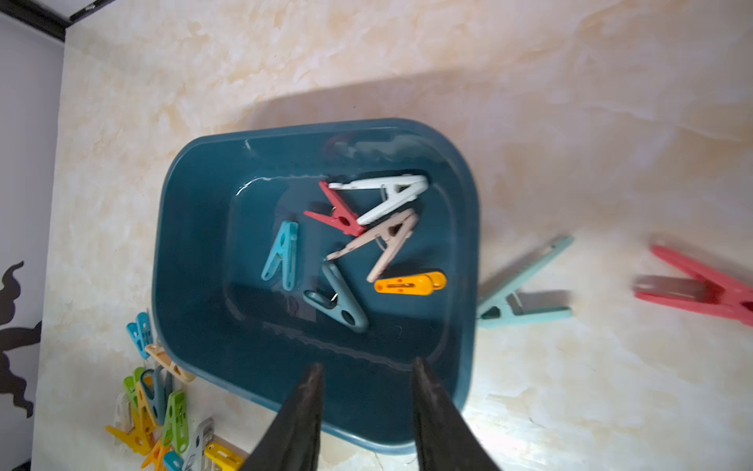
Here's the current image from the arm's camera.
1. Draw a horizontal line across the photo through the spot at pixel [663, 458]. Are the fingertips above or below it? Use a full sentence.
The fingertips appear above the spot at pixel [663, 458] in the photo.
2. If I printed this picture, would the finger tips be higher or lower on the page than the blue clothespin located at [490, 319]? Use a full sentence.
In the picture, the finger tips appear lower than the blue clothespin located at [490, 319].
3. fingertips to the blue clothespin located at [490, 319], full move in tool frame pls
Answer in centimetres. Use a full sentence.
The fingertips will meet the blue clothespin located at [490, 319] after a gripper-frame move of 8 cm right, 4 cm down and 7 cm forward.
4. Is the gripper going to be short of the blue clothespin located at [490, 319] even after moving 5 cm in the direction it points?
yes
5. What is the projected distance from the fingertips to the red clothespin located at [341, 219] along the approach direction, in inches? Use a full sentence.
To be level with the red clothespin located at [341, 219], the gripper must still advance 5 in.
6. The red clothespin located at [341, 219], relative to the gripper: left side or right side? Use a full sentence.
To grasp the red clothespin located at [341, 219], the jaws have to slide left.
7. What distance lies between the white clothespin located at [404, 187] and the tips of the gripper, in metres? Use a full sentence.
The gap from the gripper tips to the white clothespin located at [404, 187] is around 0.13 m.
